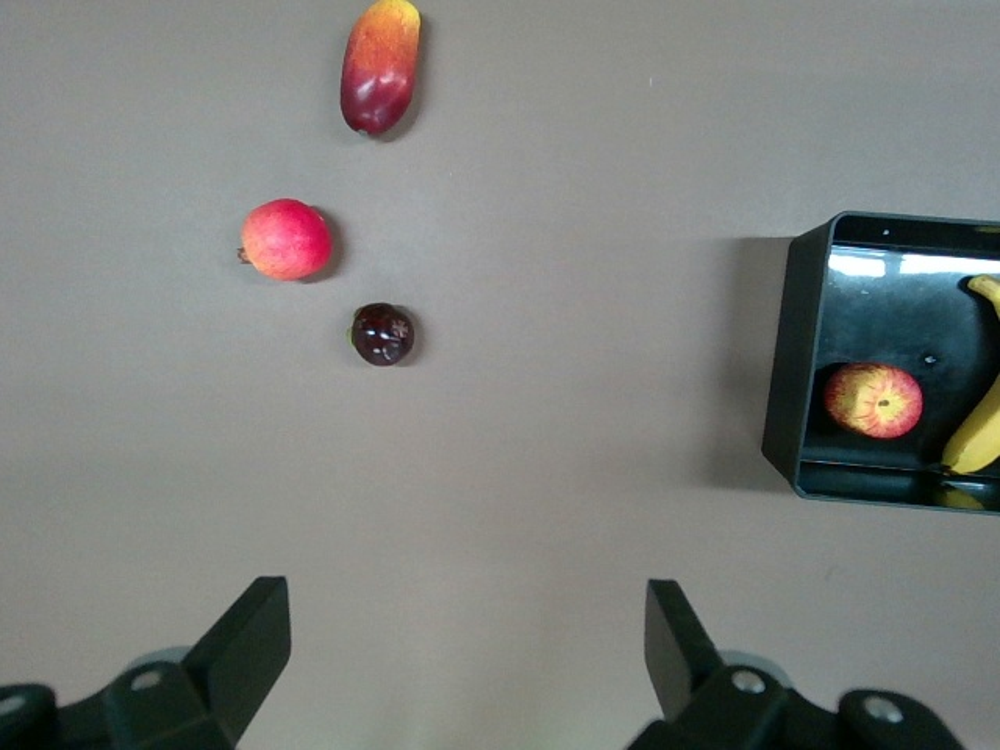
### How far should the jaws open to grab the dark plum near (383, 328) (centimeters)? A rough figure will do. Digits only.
6

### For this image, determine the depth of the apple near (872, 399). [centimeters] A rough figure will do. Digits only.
54

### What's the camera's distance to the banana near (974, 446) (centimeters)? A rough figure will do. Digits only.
57

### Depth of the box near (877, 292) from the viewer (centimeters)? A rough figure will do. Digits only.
59

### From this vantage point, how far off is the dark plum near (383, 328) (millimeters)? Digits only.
565

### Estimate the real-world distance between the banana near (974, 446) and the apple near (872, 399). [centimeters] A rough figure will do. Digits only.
13

